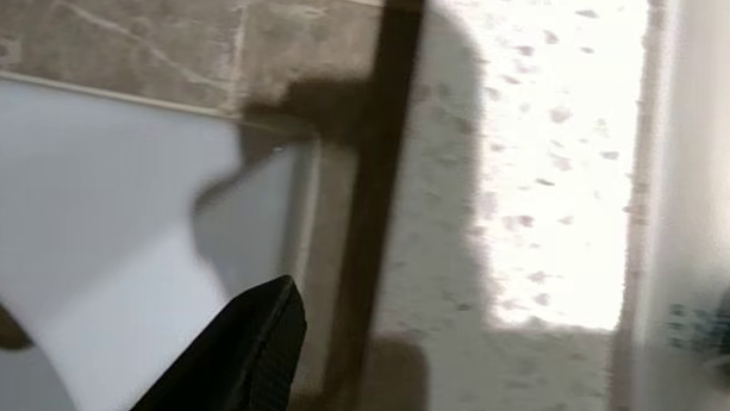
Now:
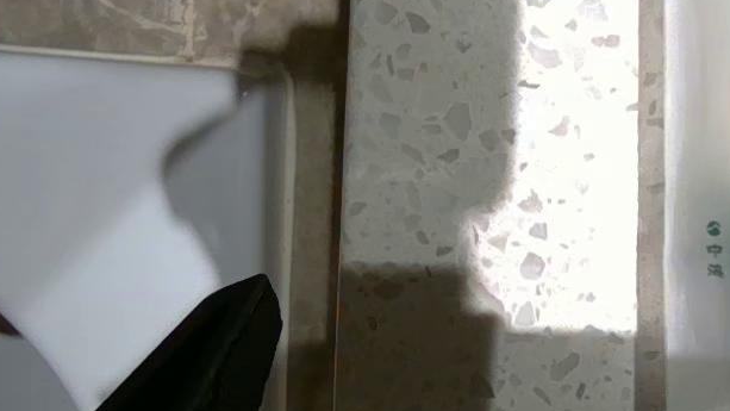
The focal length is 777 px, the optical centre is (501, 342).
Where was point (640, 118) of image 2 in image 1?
[630, 217]
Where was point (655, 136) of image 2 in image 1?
[640, 233]
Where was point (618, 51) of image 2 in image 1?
[617, 164]
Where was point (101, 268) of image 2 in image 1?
[124, 295]
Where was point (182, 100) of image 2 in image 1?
[219, 149]
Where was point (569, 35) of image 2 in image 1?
[581, 147]
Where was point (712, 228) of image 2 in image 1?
[676, 309]
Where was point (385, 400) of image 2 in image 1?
out of view
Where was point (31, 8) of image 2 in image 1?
[88, 52]
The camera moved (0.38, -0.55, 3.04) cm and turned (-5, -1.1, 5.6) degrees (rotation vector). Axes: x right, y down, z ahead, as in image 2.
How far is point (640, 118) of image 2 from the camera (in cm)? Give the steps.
Match in image 1: (630, 217)
Lens distortion: small
Corrected for the turn = (630, 217) rotated by (5, 1.1, -5.6) degrees = (631, 133)
Shift in y = 133 - 118 = 15 px
Pixels from centre = 133 - 342 = -209 px
Depth = (focal length * move down - pixels from centre * move ahead) / shift = (777 * (-0.55) - (-209) * 3.04) / 15 = (-427.35 - (-635.36)) / 15 = 208.01 / 15 = 13.9 cm
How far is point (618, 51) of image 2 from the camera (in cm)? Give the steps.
Match in image 1: (617, 164)
Lens distortion: small
Corrected for the turn = (617, 164) rotated by (5, 1.1, -5.6) degrees = (614, 79)
Shift in y = 79 - 51 = 28 px
Pixels from centre = 79 - 342 = -263 px
Depth = (focal length * move down - pixels from centre * move ahead) / shift = (777 * (-0.55) - (-263) * 3.04) / 28 = (-427.35 - (-799.52)) / 28 = 372.17 / 28 = 13.3 cm
